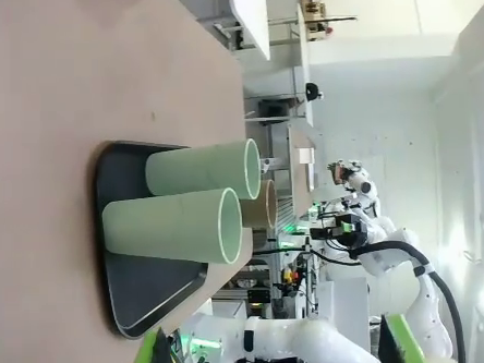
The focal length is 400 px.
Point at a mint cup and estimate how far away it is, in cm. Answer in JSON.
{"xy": [194, 225], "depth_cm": 40.9}
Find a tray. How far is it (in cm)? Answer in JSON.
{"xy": [144, 287], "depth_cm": 53.6}
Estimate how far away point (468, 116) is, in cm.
409.0
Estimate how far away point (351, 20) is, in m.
4.132
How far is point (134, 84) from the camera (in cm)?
54.0
